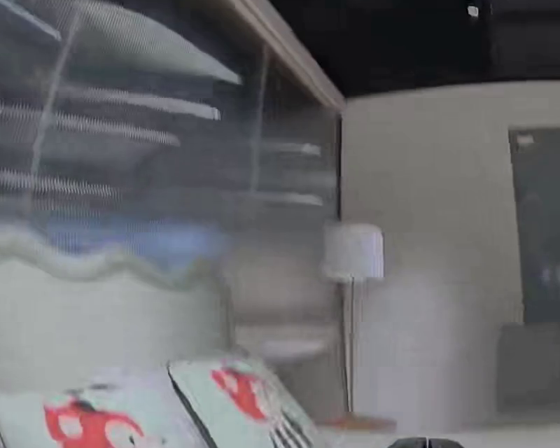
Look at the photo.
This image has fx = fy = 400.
**Question:** farther from camera: the spot at pixel (x=354, y=253) or the spot at pixel (x=143, y=304)?
[A] the spot at pixel (x=354, y=253) [B] the spot at pixel (x=143, y=304)
**Answer:** A

**Question:** Does the spot at pixel (x=334, y=388) or the spot at pixel (x=344, y=31) sit farther from the camera?
[A] the spot at pixel (x=344, y=31) [B] the spot at pixel (x=334, y=388)
**Answer:** A

**Question:** Is the spot at pixel (x=303, y=15) farther from the camera than the spot at pixel (x=531, y=171), or is it the other way around?
[A] the spot at pixel (x=531, y=171) [B] the spot at pixel (x=303, y=15)
**Answer:** B

**Question:** How far away does the spot at pixel (x=265, y=232) sit from the point where this was shot?
[A] 4ft [B] 7ft
**Answer:** B

**Question:** Calculate the distance from the spot at pixel (x=531, y=171) to the spot at pixel (x=303, y=15).
[A] 18ft [B] 9ft [C] 4ft
**Answer:** B

**Question:** Between the spot at pixel (x=265, y=232) and the spot at pixel (x=344, y=31), what's the distance?
[A] 4ft [B] 8ft [C] 1ft [D] 2ft
**Answer:** B

**Question:** Estimate how far the spot at pixel (x=334, y=388) lies from the spot at pixel (x=143, y=304) in the physical scene.
[A] 3ft [B] 2ft [C] 6ft
**Answer:** C

